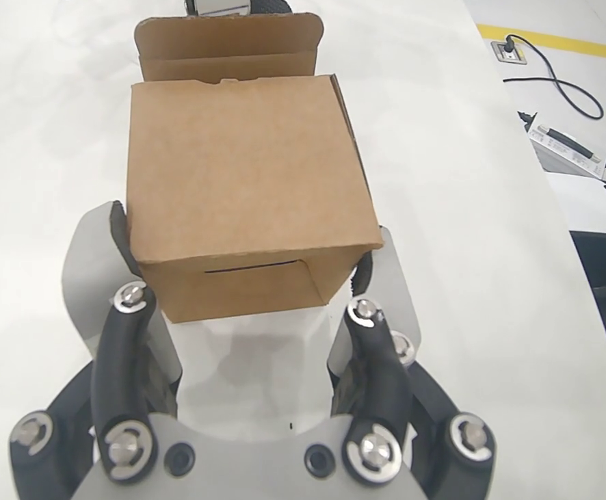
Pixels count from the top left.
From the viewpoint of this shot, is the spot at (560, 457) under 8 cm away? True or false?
false
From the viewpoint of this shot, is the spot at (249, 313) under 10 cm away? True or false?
false
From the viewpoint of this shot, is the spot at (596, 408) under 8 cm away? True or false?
false
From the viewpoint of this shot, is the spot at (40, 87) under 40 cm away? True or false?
true
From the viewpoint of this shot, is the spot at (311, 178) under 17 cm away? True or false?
true
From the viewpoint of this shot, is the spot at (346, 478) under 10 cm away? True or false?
true
